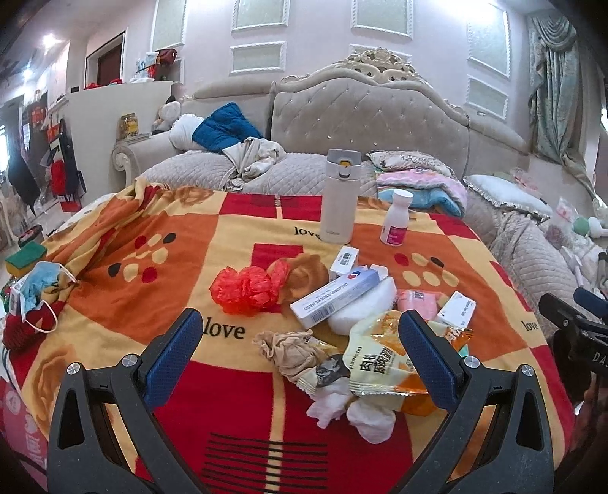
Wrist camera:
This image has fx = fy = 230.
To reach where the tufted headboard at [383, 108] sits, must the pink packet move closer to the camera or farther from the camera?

Farther.

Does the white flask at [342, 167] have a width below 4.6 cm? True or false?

False.

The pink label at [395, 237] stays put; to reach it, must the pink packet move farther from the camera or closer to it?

Farther.

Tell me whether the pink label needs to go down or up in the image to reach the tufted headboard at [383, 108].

Up.

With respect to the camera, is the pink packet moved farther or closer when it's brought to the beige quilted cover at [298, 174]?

Farther.

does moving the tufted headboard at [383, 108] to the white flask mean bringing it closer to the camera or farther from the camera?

Closer.

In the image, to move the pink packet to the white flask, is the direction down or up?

Up.

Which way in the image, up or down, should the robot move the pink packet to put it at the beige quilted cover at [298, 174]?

Up.

